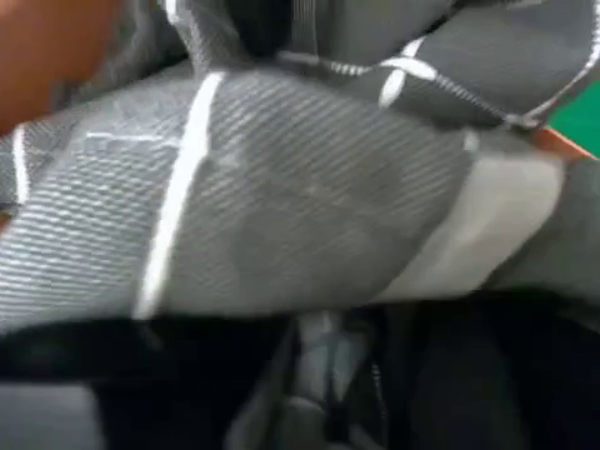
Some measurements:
Question: How far does the spot at x=413, y=38 lie from the point of view of this shot, in meters?
Answer: Approx. 0.069 meters.

Question: Say the depth of the spot at x=489, y=354. Measure in meters.
Answer: Approx. 0.064 meters.

Question: If I'm looking through this camera, how far away is the spot at x=298, y=105, in meters?
Answer: Approx. 0.052 meters.

Question: Along the viewing direction, how far away is the spot at x=315, y=214, in meters?
Answer: Approx. 0.055 meters.

